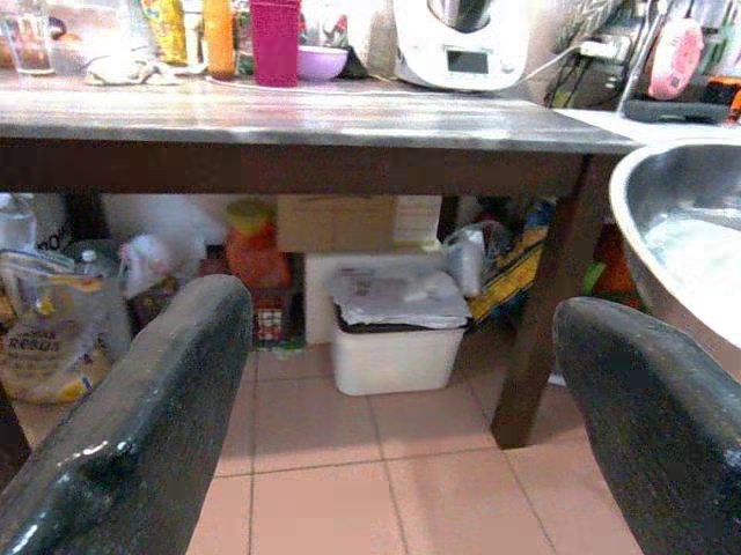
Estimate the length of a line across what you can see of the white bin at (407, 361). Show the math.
Real span ≈ 30.0 cm
Edges: (333, 355), (453, 366)
Span in the image = √((453 − 333)² + (366 − 355)²) = 121 px
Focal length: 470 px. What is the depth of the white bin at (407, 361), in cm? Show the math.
Depth = focal length × real span / span in the image = 470 × 30.0 / 121 = 116.5 cm
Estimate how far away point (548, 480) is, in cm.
100.9
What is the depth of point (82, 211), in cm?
122.3
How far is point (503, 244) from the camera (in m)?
1.19
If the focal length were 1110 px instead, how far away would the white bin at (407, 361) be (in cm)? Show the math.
Depth = focal length × real span / span in the image = 1110 × 30.0 / 121 = 275.2 cm
